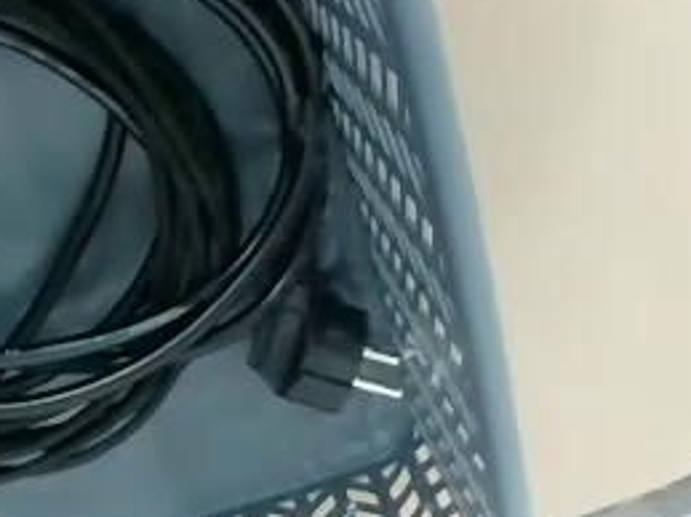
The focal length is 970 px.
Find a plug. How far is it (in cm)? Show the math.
Position in the image: (310, 350)
Edge pixels: (285, 395), (367, 322)
Size in pixels = sqrt((367 - 285)^2 + (395 - 322)^2) = 110 px
Physical size: about 3.5 cm
Depth = focal length * physical size / size in pixels = 970 * 3.5 / 110 = 30.9 cm
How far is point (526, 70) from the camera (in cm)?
30.3
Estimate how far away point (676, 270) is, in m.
0.343
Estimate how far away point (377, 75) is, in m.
0.202
